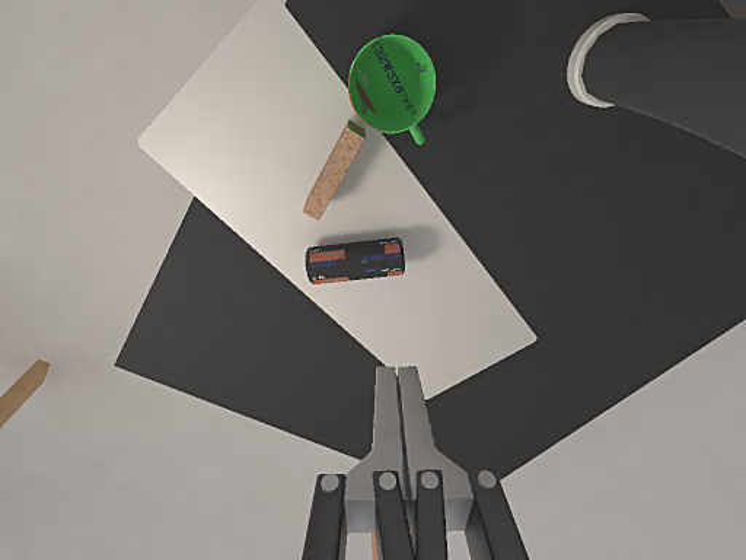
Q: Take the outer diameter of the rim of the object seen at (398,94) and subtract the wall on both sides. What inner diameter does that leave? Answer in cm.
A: 8.4
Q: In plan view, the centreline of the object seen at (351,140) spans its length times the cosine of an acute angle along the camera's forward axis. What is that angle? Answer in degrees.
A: 34
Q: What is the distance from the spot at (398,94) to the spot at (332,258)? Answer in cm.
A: 21.6
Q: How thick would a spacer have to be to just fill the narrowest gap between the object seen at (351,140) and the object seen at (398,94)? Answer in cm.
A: 1.6
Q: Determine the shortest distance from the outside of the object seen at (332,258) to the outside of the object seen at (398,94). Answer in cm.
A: 13.0
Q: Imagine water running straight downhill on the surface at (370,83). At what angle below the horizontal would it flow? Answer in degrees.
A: 0
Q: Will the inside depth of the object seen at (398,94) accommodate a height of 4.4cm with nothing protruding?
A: Yep
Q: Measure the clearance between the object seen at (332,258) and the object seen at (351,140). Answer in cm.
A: 5.0
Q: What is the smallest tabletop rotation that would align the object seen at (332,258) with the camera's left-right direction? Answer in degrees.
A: 6
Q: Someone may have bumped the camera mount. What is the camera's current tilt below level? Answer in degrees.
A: 58
